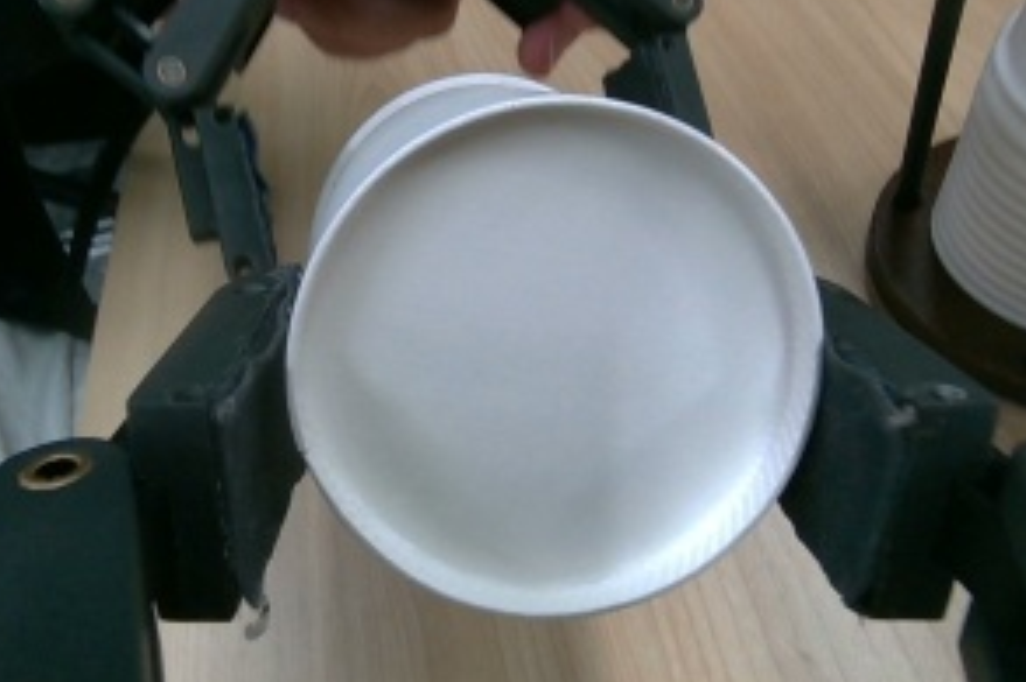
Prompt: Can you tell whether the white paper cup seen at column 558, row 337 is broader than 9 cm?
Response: no

